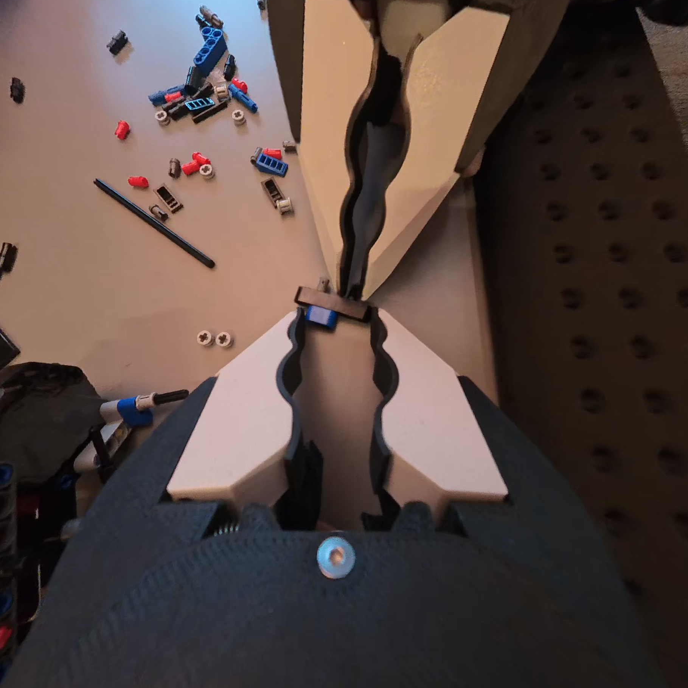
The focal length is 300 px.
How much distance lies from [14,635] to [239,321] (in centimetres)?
12.5

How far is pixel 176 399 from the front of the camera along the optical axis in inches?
5.54

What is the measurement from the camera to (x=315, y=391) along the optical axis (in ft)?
0.49

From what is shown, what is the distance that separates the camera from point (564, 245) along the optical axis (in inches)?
5.59

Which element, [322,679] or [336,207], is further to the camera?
[336,207]

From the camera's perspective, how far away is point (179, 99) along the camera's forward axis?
7.62 inches

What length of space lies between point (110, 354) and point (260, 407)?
125 millimetres

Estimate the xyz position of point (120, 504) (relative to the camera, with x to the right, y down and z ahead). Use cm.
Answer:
(-4.4, 3.2, 5.9)

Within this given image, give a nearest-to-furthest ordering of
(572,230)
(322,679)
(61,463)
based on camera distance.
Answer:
(322,679) < (61,463) < (572,230)

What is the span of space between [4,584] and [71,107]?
0.27m

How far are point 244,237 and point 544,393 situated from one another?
0.17 meters

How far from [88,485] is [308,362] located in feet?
0.38

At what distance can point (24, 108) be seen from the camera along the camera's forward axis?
203mm

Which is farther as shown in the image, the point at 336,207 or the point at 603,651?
the point at 336,207

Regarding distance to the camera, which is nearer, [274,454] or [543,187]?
[274,454]

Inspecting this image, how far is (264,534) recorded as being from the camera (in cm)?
5.1

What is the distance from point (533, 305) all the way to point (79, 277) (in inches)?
9.31

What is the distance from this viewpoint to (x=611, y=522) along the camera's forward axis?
0.11 m

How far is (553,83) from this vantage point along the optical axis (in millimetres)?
165

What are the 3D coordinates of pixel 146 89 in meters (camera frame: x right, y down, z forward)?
(-0.133, -0.171, 0.203)

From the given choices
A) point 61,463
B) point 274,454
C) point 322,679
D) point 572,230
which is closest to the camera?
point 322,679

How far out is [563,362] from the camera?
129 millimetres

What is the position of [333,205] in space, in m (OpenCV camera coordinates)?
(-0.005, -0.057, 0.127)
